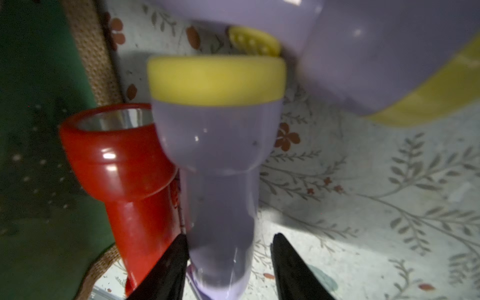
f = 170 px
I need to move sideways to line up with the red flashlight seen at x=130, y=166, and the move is 4.0 cm to the left.
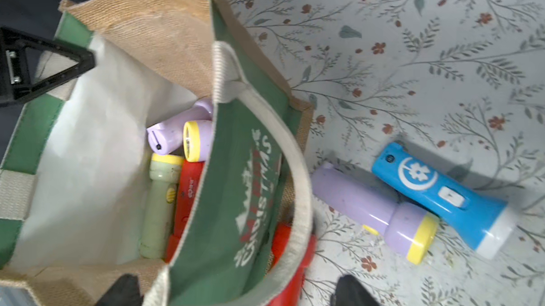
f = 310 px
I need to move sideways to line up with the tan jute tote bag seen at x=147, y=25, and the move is 8.7 cm to the left.
